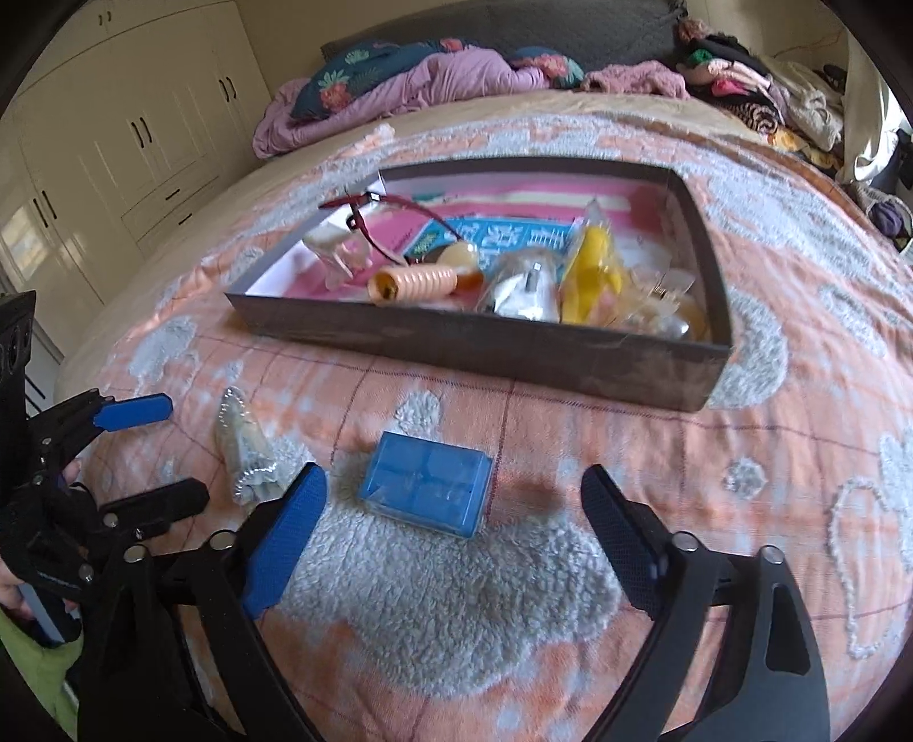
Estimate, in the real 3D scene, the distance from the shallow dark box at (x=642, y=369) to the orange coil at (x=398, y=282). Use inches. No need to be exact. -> approximately 4 inches
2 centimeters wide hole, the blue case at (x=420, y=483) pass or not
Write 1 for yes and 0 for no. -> 0
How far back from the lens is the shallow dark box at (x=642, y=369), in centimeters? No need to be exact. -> approximately 12 centimeters
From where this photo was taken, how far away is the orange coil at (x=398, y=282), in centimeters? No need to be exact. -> approximately 15 centimeters
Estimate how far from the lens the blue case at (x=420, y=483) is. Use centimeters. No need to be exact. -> approximately 12 centimeters
